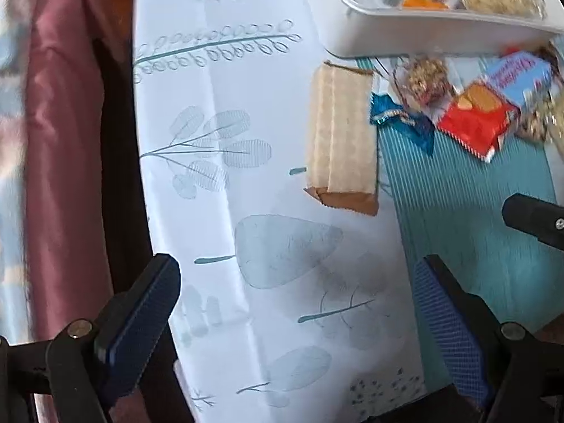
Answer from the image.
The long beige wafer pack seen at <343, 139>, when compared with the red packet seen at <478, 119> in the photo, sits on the left.
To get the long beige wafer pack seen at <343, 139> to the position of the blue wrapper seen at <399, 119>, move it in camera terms 52 mm right, 19 mm up and 7 mm forward.
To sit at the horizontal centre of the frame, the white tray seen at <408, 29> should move left.
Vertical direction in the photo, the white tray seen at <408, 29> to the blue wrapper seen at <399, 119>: down.
